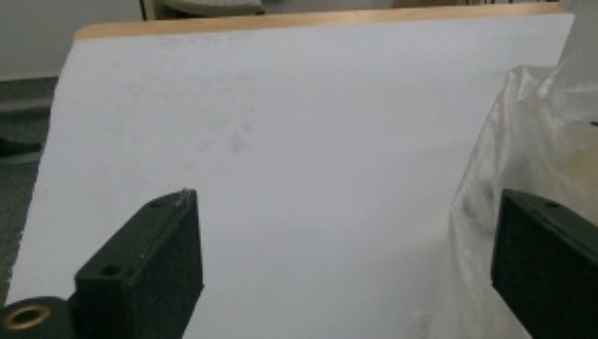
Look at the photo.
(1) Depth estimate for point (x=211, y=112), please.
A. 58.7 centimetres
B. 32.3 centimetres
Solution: B.
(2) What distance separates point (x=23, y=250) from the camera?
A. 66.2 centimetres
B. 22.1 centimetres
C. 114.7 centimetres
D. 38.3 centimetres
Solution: B.
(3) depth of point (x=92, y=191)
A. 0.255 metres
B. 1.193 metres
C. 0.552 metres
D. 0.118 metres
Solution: A.
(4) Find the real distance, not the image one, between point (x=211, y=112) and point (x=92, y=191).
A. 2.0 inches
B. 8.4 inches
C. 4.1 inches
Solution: C.
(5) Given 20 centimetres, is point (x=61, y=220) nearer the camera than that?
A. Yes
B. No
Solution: B.
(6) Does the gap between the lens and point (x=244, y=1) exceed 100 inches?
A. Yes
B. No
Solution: B.
